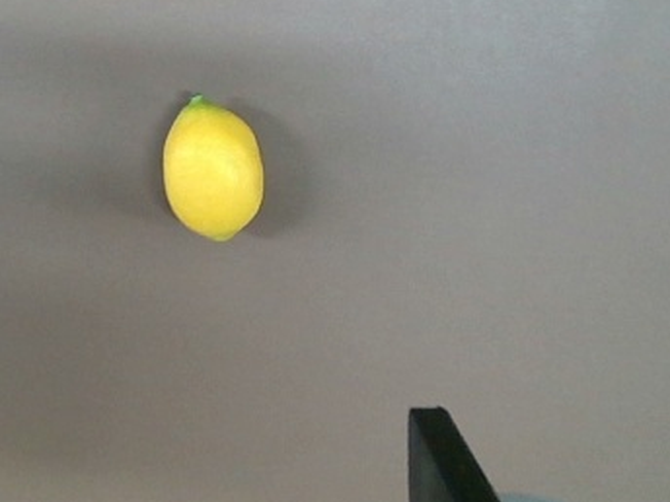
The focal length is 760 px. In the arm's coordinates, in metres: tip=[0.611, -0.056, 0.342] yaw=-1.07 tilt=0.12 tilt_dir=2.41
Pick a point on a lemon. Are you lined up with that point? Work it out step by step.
Lemon: at (215, 170)
Going straight down, the gripper lands at: (277, 154)
Error right in the image ≈ -0.032 m
Error up in the image ≈ 0.002 m
Image right, in the arm's axes = (cos(yaw), sin(yaw)) = (cos(-1.07), sin(-1.07)) = (0.480, -0.877)
Image up, in the arm's axes = (-sin(yaw), cos(yaw)) = (0.877, 0.480)
Move = error right × image right + error up × image up = -0.032 × (0.480, -0.877) + 0.002 × (0.877, 0.480) = (-0.014, 0.029) m
New position = tip + move = (0.611, -0.056) + (-0.014, 0.029) = (0.597, -0.027) m
Distance to move = √((-0.014)² + 0.029²) = 0.032 m
Lined up (within 0.02 m)? 0.032 ≥ 0.02, so no
